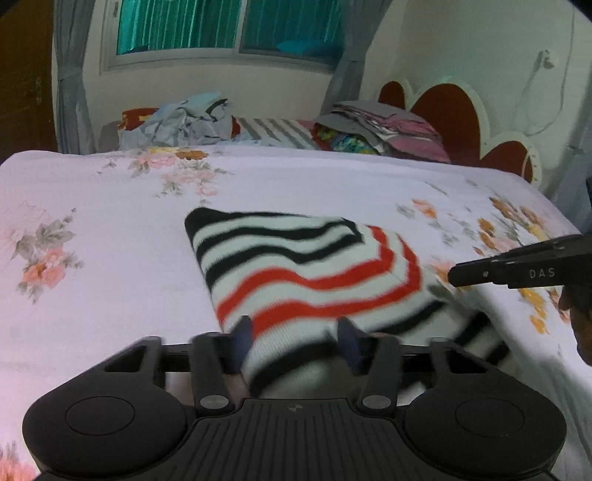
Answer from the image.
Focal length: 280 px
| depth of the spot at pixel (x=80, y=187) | 0.31 m |
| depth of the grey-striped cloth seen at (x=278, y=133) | 1.54 m |
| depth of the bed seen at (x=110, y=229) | 0.27 m |
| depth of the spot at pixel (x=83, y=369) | 0.16 m |
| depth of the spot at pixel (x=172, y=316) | 0.22 m |
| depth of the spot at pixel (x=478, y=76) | 1.16 m |
